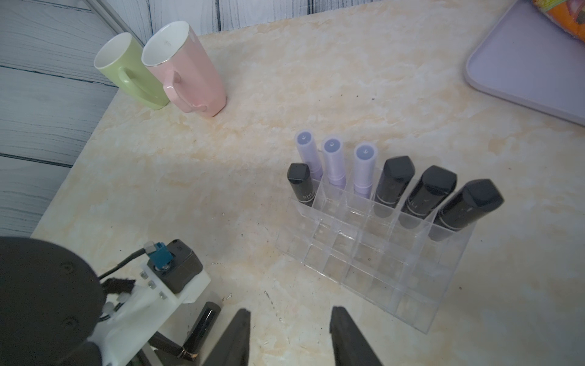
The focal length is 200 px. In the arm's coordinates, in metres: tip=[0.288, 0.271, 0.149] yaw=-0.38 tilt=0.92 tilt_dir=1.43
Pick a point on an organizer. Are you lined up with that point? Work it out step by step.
Organizer: at (380, 269)
Going straight down, the gripper lands at: (330, 301)
Offset right in the image ≈ 0.053 m
Offset up in the image ≈ 0.029 m
Image right, in the arm's axes = (cos(yaw), sin(yaw)) = (cos(-0.38), sin(-0.38)) = (0.929, -0.371)
Image up, in the arm's axes = (-sin(yaw), cos(yaw)) = (0.371, 0.929)
Move = offset right × image right + offset up × image up = 0.053 × (0.929, -0.371) + 0.029 × (0.371, 0.929) = (0.060, 0.007) m
Goal = tip + move = (0.288, 0.271) + (0.060, 0.007) = (0.348, 0.278) m
Distance to move = √(0.060² + 0.007²) = 0.060 m
Lined up (within 0.02 m)? 0.060 ≥ 0.02, so no
